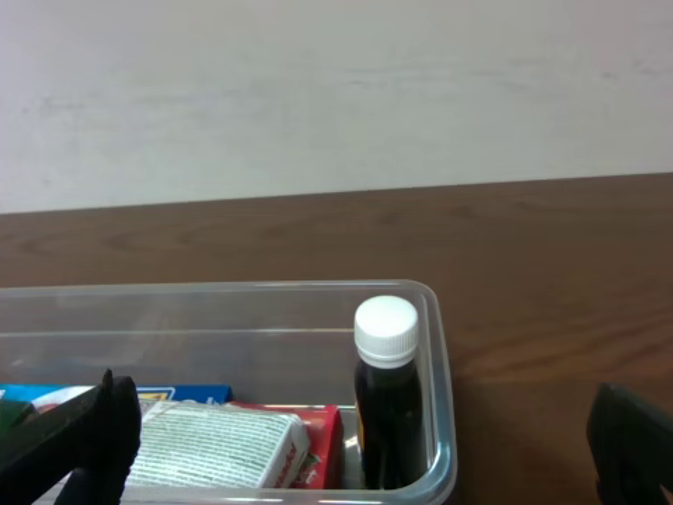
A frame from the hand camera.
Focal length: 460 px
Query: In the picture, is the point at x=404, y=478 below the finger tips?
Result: Yes
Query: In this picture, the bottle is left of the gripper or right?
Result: Right
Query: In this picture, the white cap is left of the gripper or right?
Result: Right
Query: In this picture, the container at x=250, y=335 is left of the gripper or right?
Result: Left
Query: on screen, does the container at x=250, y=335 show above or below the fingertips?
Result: Above
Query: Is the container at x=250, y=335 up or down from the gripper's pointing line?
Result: Down
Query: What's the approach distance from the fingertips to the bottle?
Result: Approx. 8.5 cm
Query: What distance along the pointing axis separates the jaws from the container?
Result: Approx. 16.0 cm
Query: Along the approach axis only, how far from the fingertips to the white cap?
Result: Approx. 9.7 cm
